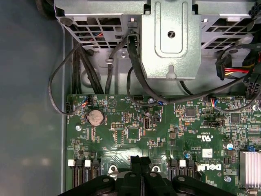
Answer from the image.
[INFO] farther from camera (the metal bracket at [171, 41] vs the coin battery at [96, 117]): The coin battery
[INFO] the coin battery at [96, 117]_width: 2.2 cm
